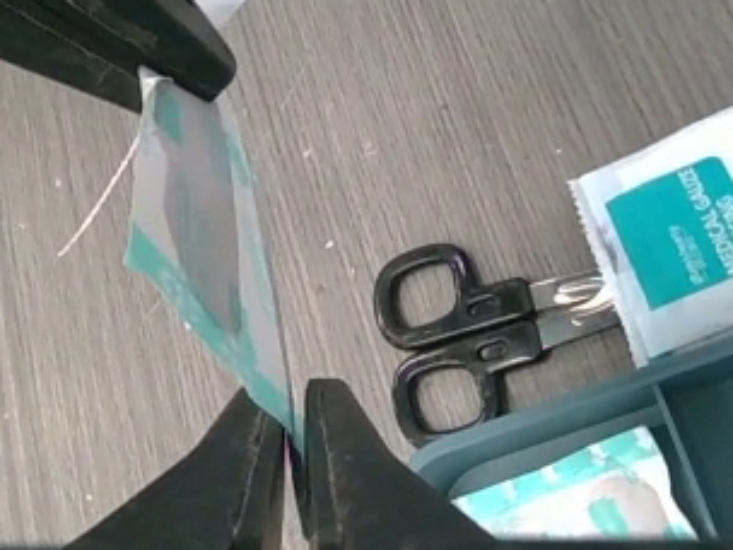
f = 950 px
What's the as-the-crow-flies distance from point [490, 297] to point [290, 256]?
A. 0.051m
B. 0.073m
B. 0.073m
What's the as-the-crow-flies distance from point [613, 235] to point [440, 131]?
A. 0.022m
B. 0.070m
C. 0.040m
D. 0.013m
B. 0.070m
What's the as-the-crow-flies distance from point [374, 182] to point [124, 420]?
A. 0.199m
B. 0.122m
B. 0.122m
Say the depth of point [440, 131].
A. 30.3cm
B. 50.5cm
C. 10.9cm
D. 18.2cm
A. 30.3cm
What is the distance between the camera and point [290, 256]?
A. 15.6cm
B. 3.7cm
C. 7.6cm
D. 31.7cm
D. 31.7cm
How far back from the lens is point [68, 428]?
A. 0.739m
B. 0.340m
B. 0.340m
